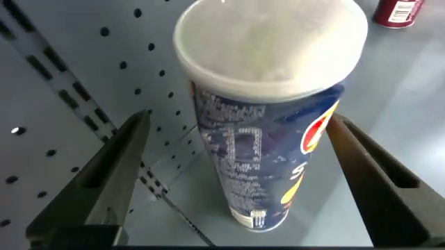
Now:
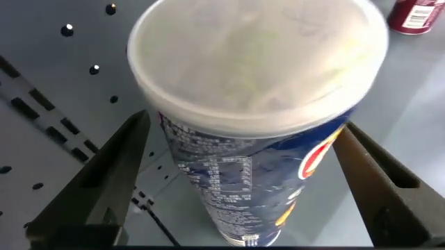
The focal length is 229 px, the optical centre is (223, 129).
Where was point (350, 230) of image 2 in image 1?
[348, 204]
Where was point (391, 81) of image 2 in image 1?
[380, 71]
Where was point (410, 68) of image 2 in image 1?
[396, 58]
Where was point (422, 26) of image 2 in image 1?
[405, 20]
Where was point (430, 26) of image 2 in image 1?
[413, 19]
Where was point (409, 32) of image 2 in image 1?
[394, 26]
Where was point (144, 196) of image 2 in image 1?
[159, 185]
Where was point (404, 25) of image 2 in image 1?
[389, 20]
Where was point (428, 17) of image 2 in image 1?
[410, 11]
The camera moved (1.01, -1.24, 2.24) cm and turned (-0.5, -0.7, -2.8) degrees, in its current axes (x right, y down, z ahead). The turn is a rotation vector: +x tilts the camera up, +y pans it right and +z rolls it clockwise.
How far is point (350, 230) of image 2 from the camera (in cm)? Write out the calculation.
Same point in image 1: (348, 204)
Lens distortion: small
Without the rotation = (348, 204) rotated by (0.5, 0.7, 2.8) degrees = (347, 208)
Parallax in y = 208 - 230 = -22 px
Pixels from centre = 208 - 129 = 79 px
Depth = (focal length * move down - pixels from centre * move ahead) / parallax = (229 * (-1.24) - 79 * 2.24) / (-22) = (-283.96 - 176.96) / (-22) = -460.92 / (-22) = 21.0 cm
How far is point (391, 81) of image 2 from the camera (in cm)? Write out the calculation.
Same point in image 1: (380, 71)
Lens distortion: small
Without the rotation = (380, 71) rotated by (0.5, 0.7, 2.8) degrees = (387, 76)
Parallax in y = 76 - 81 = -5 px, too small to triangulate
Estimated depth ~ 32.8 cm
